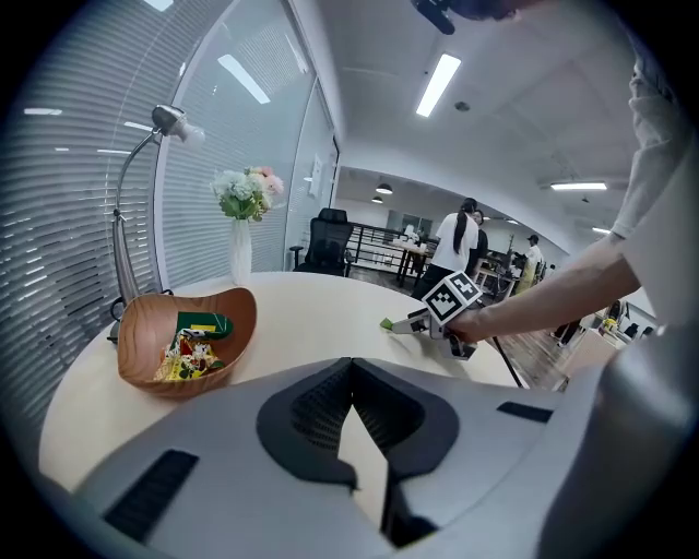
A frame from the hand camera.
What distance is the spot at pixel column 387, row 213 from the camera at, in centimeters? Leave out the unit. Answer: 387.0
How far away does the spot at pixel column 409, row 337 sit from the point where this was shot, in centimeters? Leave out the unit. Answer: 38.4
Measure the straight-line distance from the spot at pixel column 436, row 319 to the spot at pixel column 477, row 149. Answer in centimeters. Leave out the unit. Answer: 422.0
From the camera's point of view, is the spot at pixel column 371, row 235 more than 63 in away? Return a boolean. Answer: True
